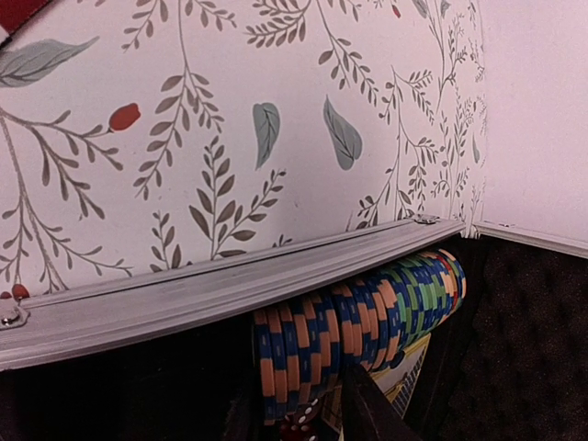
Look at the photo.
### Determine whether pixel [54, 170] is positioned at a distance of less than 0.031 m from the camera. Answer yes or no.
No

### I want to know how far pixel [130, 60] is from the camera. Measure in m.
0.073 m

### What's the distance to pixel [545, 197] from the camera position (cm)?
20.9 cm

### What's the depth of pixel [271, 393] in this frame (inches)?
2.9 in

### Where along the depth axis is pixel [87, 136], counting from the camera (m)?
0.071 m

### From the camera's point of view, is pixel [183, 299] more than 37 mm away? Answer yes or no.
Yes

